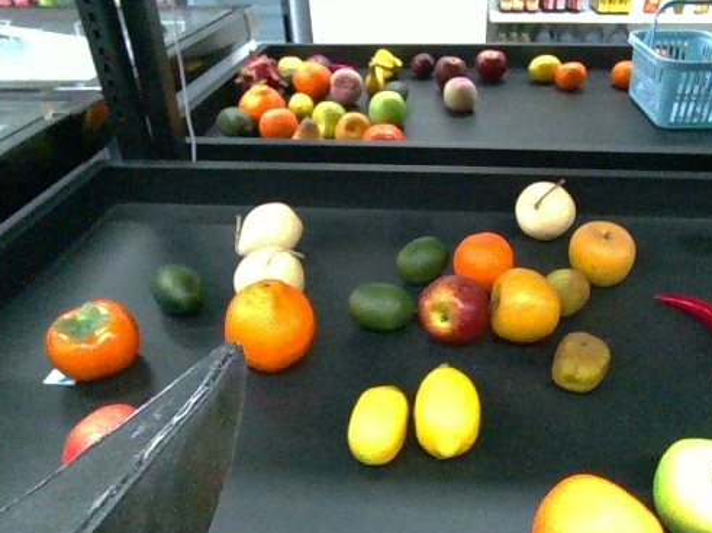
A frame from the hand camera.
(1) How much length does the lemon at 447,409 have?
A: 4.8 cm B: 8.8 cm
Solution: B
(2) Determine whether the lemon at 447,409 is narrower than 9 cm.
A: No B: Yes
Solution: B
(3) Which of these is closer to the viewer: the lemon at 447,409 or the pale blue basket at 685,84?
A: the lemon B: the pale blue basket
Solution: A
